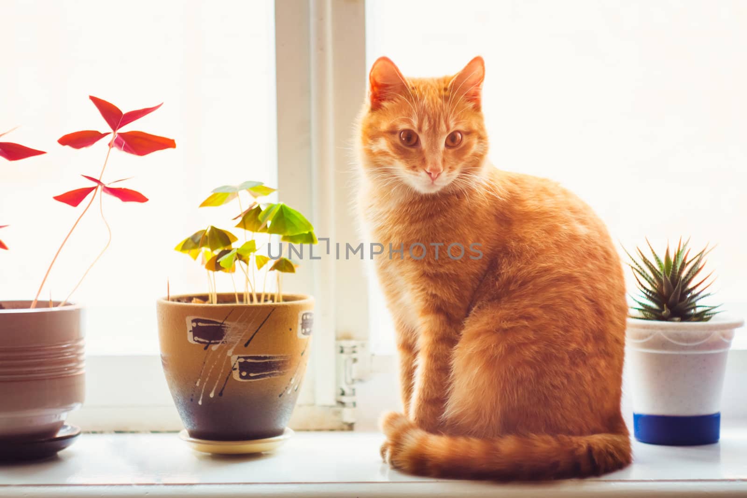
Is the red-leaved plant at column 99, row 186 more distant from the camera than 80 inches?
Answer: No.
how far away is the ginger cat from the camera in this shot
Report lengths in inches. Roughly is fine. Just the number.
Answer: 34
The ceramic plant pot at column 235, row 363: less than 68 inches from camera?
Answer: Yes.
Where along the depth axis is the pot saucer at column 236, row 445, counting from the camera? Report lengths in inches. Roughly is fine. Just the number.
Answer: 34
